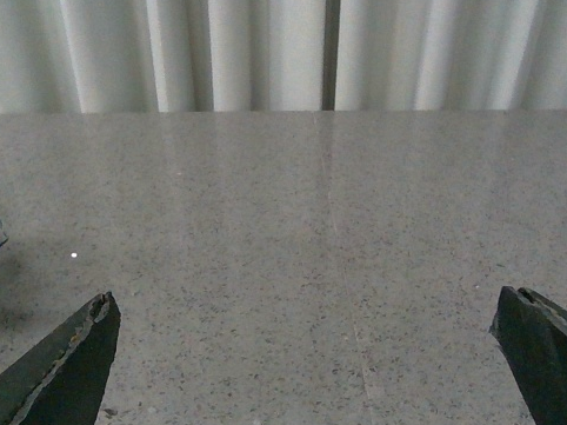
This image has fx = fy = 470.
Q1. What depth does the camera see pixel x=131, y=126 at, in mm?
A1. 623

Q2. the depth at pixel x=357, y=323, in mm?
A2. 321

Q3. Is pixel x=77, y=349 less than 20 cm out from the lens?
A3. Yes.

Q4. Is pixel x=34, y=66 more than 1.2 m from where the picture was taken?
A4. No.

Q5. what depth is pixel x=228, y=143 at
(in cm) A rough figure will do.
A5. 58

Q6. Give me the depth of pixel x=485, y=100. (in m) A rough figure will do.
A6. 0.72

